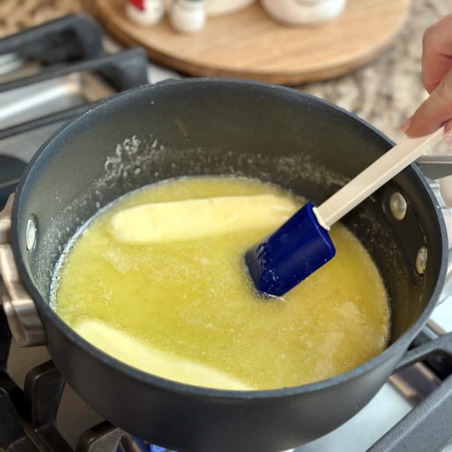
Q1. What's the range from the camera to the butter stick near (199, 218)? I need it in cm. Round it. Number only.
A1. 61

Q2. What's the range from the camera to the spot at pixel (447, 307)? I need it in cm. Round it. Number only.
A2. 57

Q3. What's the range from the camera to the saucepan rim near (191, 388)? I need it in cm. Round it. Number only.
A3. 41

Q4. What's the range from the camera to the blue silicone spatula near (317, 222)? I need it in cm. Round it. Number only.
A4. 54

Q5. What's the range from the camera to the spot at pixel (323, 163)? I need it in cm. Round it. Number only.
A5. 60

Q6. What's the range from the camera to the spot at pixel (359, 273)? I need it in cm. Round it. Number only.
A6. 59

